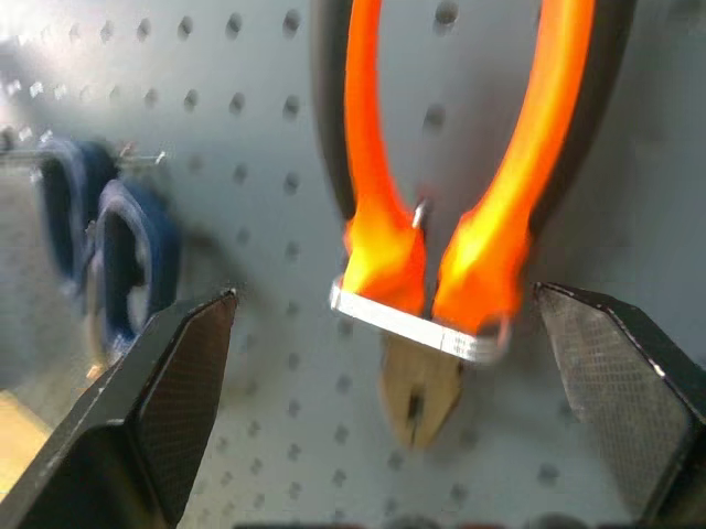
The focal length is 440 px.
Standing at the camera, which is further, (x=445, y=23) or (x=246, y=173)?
(x=246, y=173)

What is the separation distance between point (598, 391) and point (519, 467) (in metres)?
0.065

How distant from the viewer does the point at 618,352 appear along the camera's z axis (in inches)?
2.85

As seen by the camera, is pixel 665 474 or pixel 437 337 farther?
pixel 437 337

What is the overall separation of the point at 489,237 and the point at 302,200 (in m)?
0.073

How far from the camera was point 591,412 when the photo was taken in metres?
0.081

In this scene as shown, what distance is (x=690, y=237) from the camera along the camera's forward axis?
0.321 feet

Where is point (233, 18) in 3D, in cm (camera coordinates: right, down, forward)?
(-3.8, -8.2, 14.2)

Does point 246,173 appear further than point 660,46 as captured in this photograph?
Yes

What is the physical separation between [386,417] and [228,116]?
0.120 m

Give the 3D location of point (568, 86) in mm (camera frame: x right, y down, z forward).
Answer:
(38, -31, 74)

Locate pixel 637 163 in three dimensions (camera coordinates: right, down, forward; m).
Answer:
(0.066, -0.023, 0.098)

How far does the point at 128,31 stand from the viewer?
0.173 metres

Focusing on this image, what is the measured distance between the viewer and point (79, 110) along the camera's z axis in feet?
0.679

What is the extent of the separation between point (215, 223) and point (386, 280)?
9.6 cm

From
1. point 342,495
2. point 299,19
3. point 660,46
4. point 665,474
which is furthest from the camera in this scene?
point 342,495

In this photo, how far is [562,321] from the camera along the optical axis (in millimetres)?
91

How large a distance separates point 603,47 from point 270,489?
0.214 metres

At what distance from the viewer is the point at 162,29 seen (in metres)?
0.161

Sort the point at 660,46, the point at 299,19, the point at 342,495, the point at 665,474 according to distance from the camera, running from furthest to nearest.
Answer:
the point at 342,495, the point at 299,19, the point at 660,46, the point at 665,474

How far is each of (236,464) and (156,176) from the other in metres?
0.144

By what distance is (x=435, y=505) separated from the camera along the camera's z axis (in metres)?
0.153

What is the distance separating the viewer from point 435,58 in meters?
0.112
